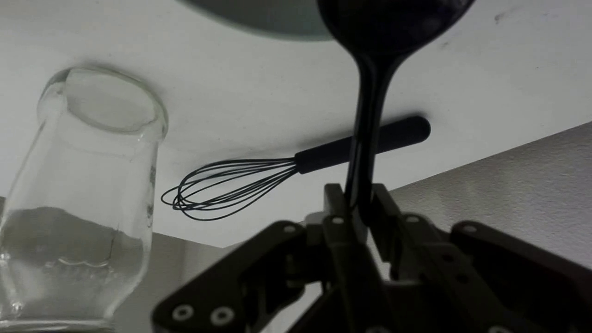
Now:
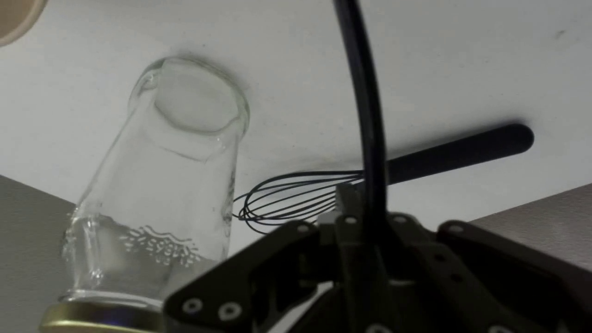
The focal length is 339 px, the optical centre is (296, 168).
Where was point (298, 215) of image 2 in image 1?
[232, 199]
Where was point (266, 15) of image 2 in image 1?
[170, 29]
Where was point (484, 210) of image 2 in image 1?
[400, 182]
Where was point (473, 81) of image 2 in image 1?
hidden
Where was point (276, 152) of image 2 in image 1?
[204, 145]
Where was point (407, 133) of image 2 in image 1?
[324, 126]
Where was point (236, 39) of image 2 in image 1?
[143, 49]
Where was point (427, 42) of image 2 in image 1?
[330, 52]
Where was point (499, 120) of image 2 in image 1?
[403, 113]
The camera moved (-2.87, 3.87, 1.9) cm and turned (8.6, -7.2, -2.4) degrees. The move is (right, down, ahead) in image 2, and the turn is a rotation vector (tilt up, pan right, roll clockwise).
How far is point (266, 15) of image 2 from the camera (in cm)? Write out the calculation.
Match in image 1: (170, 29)
Lens distortion: small
Without the rotation = (170, 29) rotated by (-8.6, 7.2, 2.4) degrees = (226, 85)
Parallax in y = 85 - 15 = 70 px
Pixels from centre = 85 - 168 = -83 px
Depth = (focal length * move down - pixels from centre * move ahead) / parallax = (339 * 3.87 - (-83) * 1.9) / 70 = (1311.93 - (-157.7)) / 70 = 1469.63 / 70 = 21.0 cm
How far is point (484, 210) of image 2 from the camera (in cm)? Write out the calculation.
Match in image 1: (400, 182)
Lens distortion: small
Without the rotation = (400, 182) rotated by (-8.6, 7.2, 2.4) degrees = (450, 241)
Parallax in x = 450 - 484 = -34 px
Pixels from centre = 450 - 296 = 154 px
Depth = (focal length * move right - pixels from centre * move ahead) / parallax = (339 * (-2.87) - 154 * 1.9) / (-34) = (-972.93 - 292.6) / (-34) = -1265.53 / (-34) = 37.2 cm
